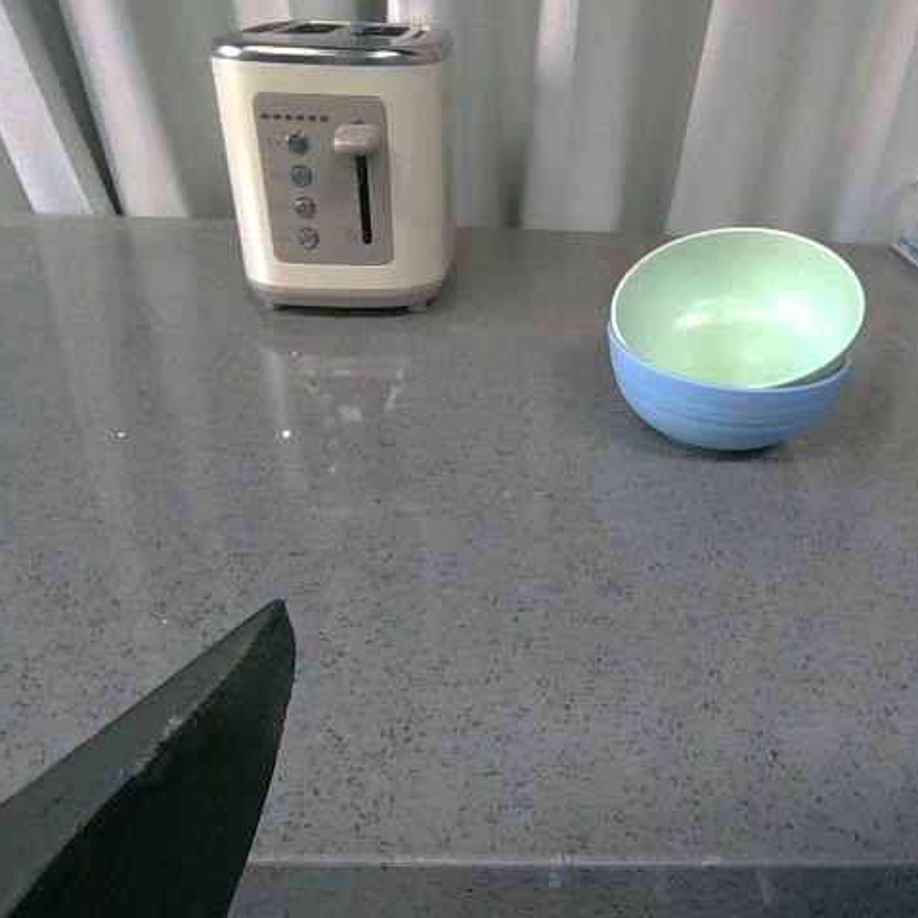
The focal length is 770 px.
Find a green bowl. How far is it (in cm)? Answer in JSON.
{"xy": [727, 306], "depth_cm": 46.0}
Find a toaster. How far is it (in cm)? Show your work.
Location: (331, 106)
Edge pixels: (230, 168), (450, 164)
Size in the image = √((450 − 230)² + (168 − 164)²) = 220 px
Physical size ≈ 14.6 cm
Distance from the camera = focal length × physical size ÷ size in the image = 770 × 14.6 ÷ 220 = 51.1 cm
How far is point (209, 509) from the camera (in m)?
0.367
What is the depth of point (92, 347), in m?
0.518
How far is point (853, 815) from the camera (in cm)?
24.3
